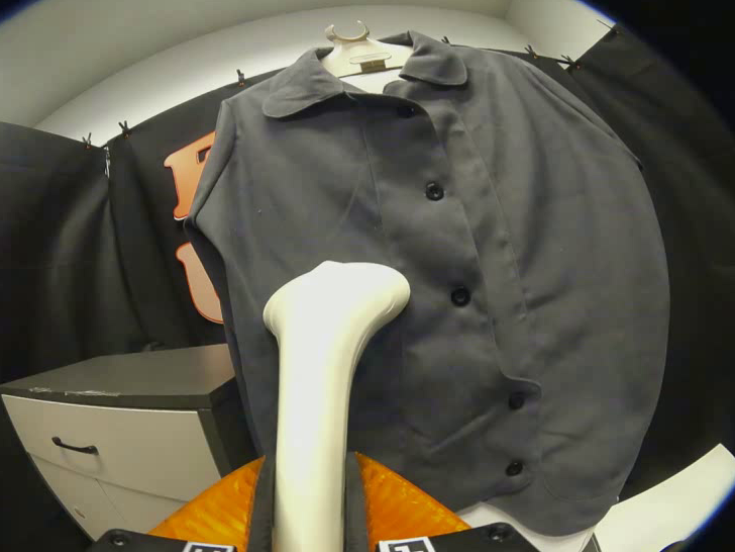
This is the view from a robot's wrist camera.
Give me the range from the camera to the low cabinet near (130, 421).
25.7cm

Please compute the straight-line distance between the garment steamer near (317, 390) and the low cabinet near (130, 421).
29.3cm

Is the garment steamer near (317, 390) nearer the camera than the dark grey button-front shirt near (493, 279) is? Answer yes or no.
yes

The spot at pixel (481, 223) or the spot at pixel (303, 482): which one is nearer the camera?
the spot at pixel (303, 482)

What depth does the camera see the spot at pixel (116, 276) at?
101.0cm

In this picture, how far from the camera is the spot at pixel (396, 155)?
28.4cm

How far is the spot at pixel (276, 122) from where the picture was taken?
31.1cm

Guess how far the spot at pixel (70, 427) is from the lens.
27.2cm

